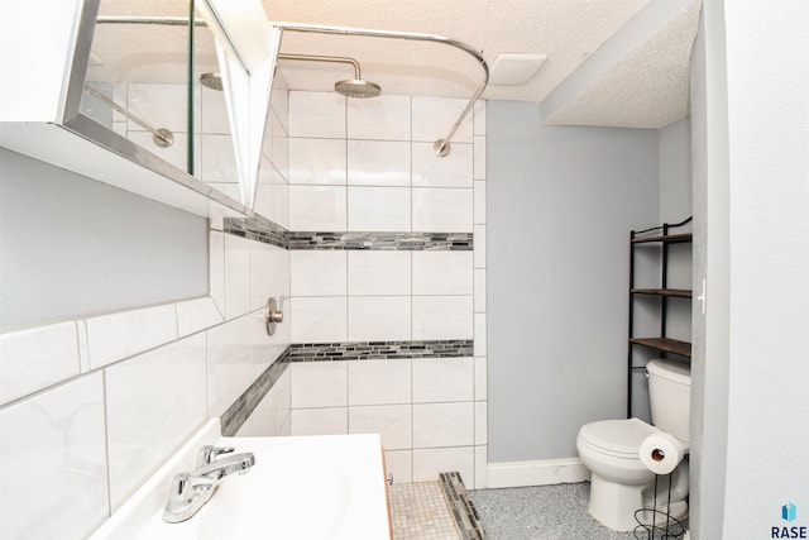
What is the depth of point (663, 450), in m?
1.619
